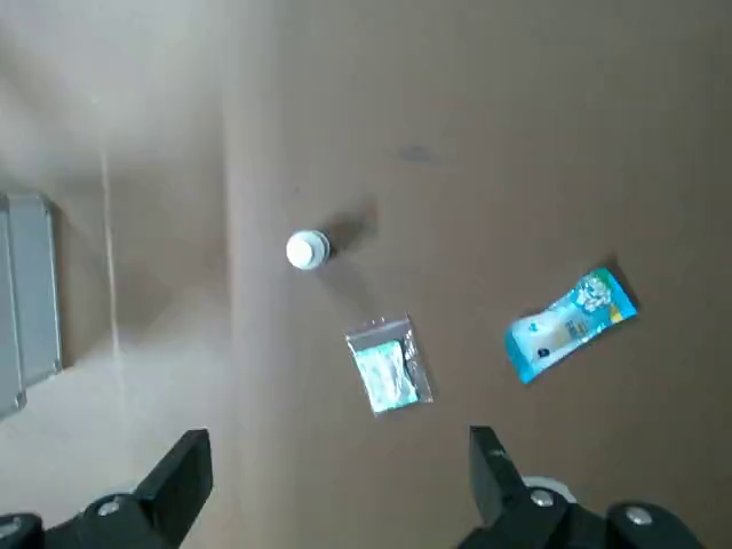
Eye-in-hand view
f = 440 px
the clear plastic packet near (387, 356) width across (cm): 8
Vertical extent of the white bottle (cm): 10
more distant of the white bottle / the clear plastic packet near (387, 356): clear plastic packet
